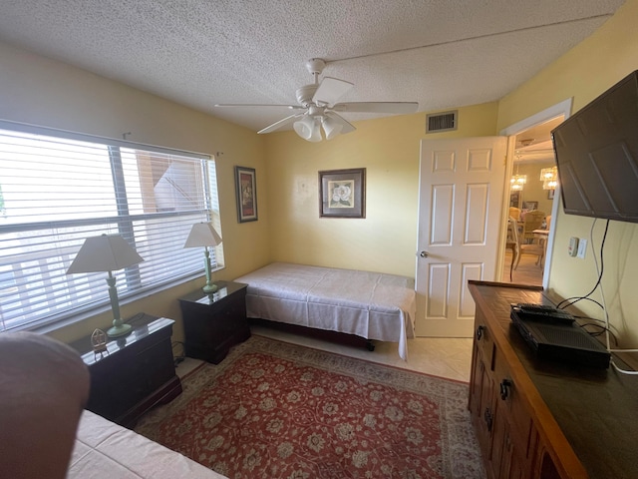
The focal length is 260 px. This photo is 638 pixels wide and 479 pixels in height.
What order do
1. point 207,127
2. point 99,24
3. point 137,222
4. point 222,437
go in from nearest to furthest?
1. point 99,24
2. point 222,437
3. point 137,222
4. point 207,127

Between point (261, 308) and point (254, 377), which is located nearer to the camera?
point (254, 377)

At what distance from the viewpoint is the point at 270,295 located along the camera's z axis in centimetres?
273

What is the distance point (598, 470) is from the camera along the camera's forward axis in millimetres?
586

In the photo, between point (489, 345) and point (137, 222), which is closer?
point (489, 345)

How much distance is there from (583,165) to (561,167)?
223 mm

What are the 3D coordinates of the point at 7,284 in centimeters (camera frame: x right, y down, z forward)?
(-177, 26, 146)

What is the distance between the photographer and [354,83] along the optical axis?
2035 millimetres

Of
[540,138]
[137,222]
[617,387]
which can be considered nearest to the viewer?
[617,387]

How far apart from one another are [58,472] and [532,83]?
9.67 feet

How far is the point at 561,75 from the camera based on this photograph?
1.66 metres

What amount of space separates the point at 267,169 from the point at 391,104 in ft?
7.75

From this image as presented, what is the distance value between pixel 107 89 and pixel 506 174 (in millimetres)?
3319

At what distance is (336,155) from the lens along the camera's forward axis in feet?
10.6

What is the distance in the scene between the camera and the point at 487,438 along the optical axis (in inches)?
51.1

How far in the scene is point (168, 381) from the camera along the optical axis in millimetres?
1903

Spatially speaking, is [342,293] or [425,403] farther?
[342,293]

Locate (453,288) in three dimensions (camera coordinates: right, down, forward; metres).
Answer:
(1.35, 0.50, 2.59)

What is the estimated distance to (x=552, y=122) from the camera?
2.73 metres

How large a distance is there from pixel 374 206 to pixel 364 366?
177 centimetres

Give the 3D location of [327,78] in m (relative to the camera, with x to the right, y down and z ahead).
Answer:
(0.04, -0.80, 1.28)

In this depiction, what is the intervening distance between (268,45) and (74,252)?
183 cm

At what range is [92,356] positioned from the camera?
1.51 m
